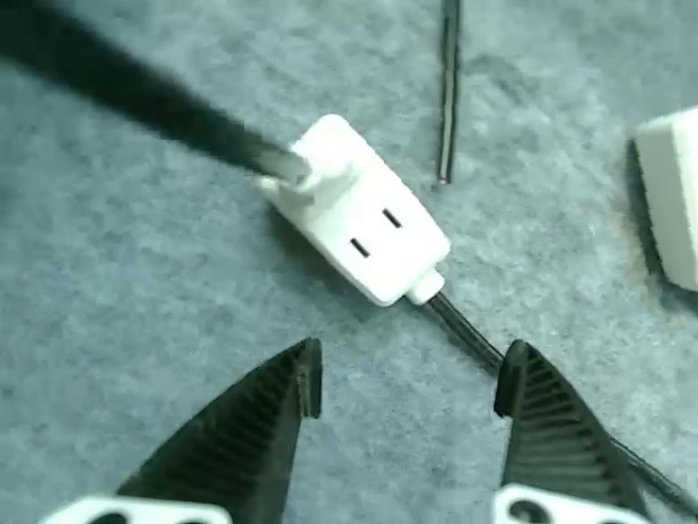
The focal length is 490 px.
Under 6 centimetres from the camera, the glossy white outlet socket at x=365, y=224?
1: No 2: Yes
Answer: 1
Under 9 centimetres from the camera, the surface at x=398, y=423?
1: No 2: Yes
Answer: 1
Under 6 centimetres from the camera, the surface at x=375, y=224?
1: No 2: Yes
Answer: 1
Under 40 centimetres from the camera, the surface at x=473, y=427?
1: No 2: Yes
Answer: 2
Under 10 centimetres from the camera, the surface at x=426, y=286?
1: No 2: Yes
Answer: 1
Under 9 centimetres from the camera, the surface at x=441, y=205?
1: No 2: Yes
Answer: 1
